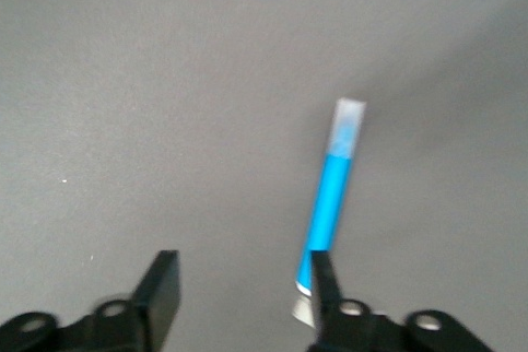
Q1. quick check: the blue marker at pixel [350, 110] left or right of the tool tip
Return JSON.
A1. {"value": "right"}

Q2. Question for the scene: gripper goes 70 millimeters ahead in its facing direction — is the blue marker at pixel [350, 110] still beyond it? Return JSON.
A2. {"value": true}

